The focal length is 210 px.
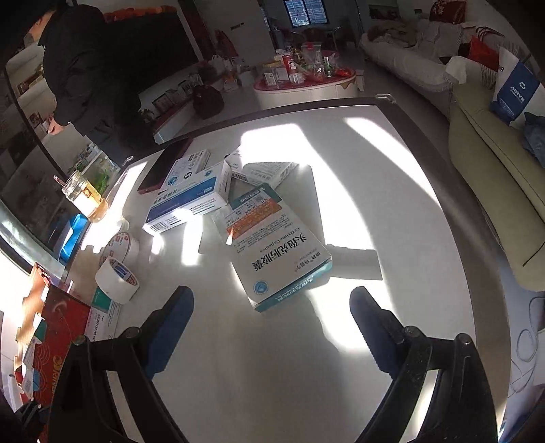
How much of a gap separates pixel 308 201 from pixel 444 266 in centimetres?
15.0

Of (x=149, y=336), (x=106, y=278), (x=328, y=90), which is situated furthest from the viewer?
(x=328, y=90)

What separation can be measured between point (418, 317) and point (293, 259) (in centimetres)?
11.1

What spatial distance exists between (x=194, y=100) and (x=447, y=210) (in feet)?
8.739

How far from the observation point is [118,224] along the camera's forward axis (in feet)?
0.979

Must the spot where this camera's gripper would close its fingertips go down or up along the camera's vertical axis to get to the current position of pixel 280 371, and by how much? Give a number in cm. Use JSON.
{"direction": "down", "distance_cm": 6.8}

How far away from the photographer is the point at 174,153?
0.377 meters

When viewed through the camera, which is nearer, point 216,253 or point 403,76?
point 216,253

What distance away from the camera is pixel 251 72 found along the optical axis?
270.7cm

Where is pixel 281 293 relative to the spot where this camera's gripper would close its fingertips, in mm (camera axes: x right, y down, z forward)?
(6, 11, 20)

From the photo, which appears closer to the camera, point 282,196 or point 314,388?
point 314,388

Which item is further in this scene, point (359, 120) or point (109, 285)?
point (359, 120)

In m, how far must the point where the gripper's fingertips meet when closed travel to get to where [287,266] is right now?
0.031

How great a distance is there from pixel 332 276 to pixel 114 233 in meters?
0.359

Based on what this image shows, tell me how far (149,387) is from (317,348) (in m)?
0.122

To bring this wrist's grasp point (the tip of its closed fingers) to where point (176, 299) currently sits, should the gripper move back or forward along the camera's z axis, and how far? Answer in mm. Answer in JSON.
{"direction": "back", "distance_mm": 42}

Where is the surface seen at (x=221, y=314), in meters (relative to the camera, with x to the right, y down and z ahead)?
(-0.043, 0.074, 0.167)

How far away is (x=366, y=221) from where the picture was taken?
0.596 ft

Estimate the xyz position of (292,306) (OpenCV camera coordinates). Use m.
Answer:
(0.017, 0.061, 0.156)

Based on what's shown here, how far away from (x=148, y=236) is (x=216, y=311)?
0.546 ft

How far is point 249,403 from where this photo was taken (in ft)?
0.379

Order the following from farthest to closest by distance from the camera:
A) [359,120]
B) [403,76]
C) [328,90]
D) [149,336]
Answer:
[403,76] > [328,90] > [359,120] > [149,336]

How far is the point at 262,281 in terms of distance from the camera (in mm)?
155

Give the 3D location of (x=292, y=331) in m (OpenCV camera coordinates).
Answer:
(0.016, 0.077, 0.144)

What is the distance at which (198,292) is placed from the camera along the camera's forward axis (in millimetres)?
185

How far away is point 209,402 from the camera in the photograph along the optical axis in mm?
120

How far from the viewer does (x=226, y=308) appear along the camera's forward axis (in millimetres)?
169
